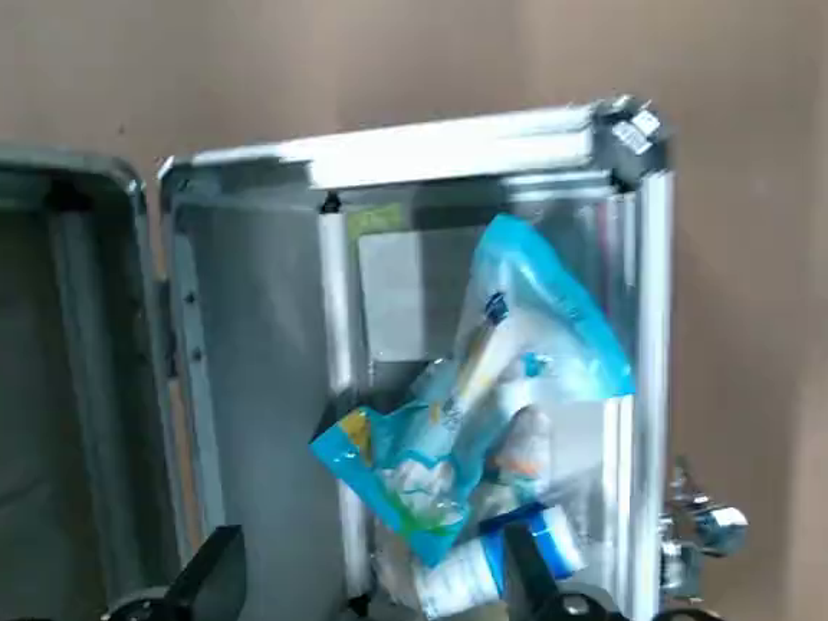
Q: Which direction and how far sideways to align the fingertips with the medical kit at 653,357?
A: right by 7.2 centimeters
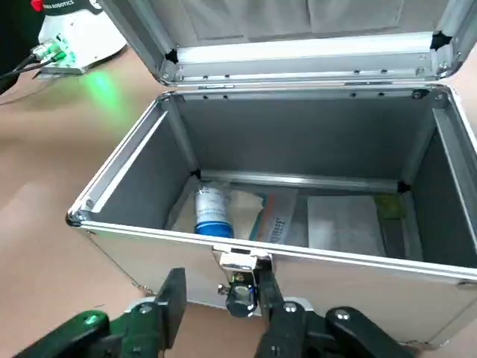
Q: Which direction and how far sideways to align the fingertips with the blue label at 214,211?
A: left by 1.5 centimeters
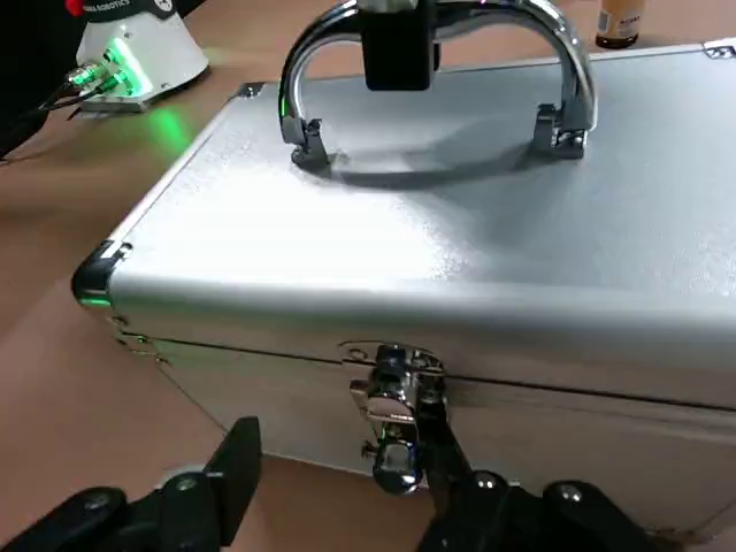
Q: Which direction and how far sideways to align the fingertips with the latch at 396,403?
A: right by 1.7 centimeters
